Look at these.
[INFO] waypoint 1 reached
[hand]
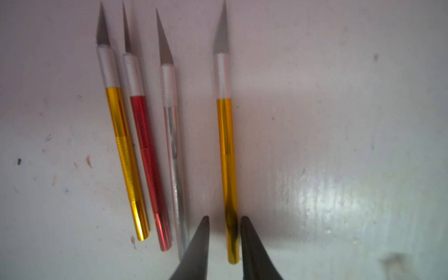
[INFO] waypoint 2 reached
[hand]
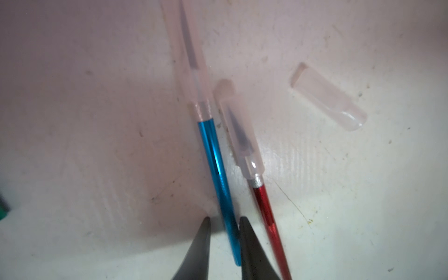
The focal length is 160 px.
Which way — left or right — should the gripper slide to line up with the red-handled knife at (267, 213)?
right
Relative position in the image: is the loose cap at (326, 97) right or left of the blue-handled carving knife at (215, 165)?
right
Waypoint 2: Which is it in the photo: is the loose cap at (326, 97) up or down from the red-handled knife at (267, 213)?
up
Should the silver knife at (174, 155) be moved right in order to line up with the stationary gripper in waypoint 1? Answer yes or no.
Yes
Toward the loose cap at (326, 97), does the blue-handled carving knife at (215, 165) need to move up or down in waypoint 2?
up
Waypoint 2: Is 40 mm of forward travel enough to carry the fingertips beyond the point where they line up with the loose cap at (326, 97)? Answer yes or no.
Yes
